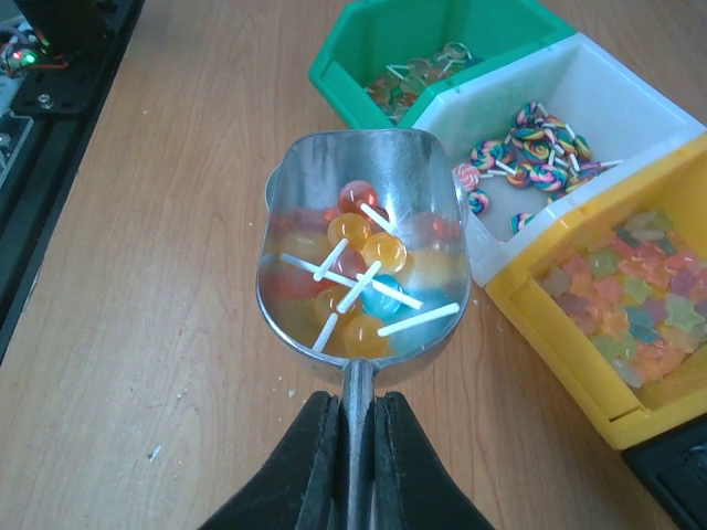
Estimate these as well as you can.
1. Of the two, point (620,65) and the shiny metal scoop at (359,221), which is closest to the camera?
shiny metal scoop at (359,221)
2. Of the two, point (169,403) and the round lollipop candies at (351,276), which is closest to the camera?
round lollipop candies at (351,276)
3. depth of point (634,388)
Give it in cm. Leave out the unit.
27.6
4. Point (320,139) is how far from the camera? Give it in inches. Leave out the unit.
5.9
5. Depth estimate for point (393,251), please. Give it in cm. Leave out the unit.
14.5
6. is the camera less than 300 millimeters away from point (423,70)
Nope.
